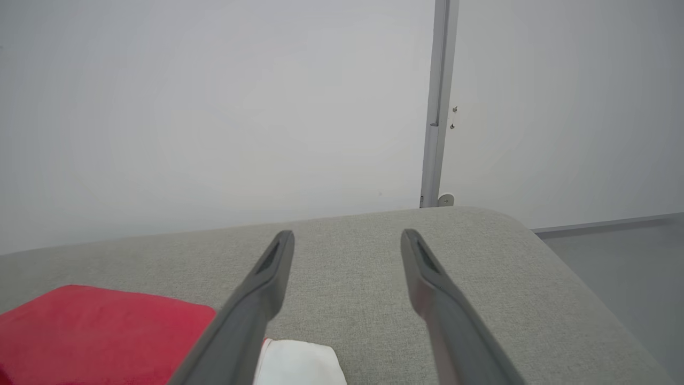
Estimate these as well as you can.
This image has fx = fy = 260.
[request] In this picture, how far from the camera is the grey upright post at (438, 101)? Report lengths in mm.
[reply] Its depth is about 586 mm.
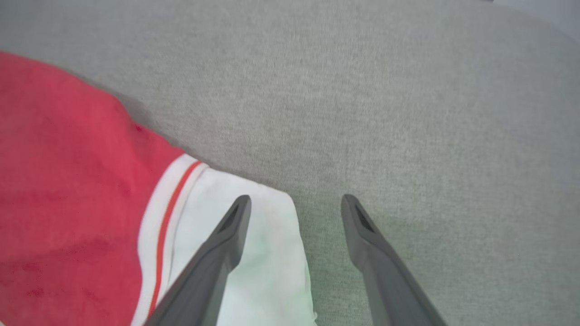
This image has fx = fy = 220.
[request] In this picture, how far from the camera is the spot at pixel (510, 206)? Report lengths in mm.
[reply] Its depth is about 162 mm.
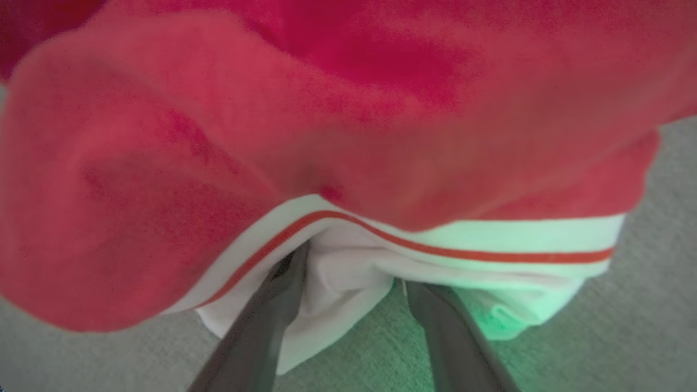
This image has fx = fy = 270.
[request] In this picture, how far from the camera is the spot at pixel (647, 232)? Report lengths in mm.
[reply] Its depth is about 80 mm.
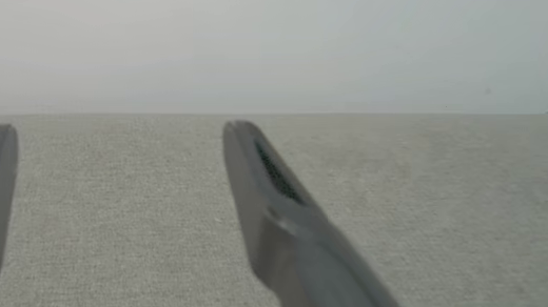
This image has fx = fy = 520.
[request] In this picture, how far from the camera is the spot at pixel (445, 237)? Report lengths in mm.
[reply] Its depth is about 358 mm.
